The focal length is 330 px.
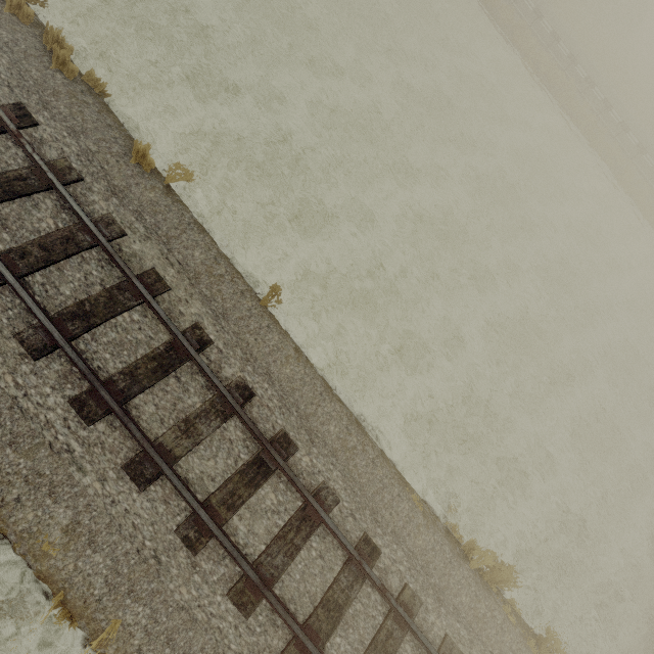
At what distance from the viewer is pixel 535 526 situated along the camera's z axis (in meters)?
10.3

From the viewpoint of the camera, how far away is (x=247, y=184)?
32.7 feet

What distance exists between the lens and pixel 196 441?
238 inches

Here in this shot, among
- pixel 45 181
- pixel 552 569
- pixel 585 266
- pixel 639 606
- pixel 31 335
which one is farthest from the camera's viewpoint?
pixel 585 266

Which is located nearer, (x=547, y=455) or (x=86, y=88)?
(x=86, y=88)

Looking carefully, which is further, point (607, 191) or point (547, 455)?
point (607, 191)

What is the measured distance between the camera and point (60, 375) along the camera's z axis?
18.2 ft

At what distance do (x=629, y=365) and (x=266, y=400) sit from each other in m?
18.0

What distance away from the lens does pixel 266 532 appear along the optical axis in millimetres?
6129

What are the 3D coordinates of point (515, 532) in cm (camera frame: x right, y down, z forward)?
(570, 623, 989)

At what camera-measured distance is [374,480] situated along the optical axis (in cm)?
752

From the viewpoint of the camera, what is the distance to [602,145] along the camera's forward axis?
2216cm

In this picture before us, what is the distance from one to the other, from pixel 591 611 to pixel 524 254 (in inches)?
515

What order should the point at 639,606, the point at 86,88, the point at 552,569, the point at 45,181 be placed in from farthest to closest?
the point at 639,606, the point at 552,569, the point at 86,88, the point at 45,181

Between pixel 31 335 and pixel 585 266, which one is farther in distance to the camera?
pixel 585 266

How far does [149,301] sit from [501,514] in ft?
36.9

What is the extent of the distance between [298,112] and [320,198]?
3.64m

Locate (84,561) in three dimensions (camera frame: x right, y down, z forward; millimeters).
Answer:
(-3778, 3650, 5090)

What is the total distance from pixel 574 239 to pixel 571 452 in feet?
38.2

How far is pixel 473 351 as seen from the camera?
1177cm

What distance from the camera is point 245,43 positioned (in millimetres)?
11812

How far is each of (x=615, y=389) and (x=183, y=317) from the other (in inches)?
699

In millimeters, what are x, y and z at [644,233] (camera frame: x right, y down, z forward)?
(21241, -6259, 21891)
